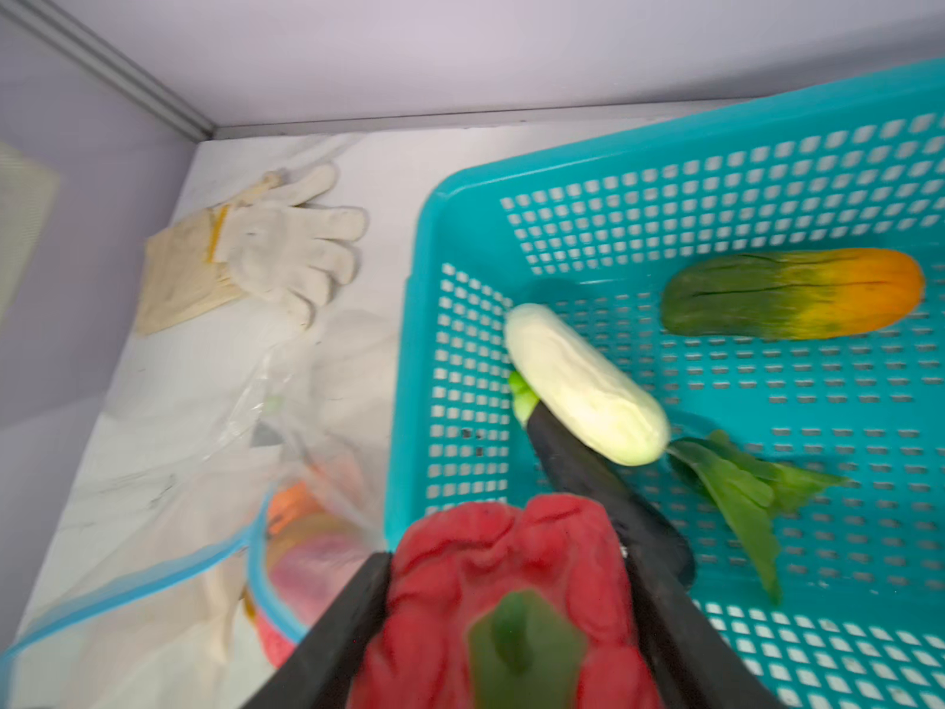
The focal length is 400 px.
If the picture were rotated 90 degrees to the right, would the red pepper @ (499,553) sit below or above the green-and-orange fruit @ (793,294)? above
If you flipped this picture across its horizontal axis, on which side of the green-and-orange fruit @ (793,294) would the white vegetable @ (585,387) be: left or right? left
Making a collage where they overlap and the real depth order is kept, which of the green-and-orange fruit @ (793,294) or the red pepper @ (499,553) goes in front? the red pepper
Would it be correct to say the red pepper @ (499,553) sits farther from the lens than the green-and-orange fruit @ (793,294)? no
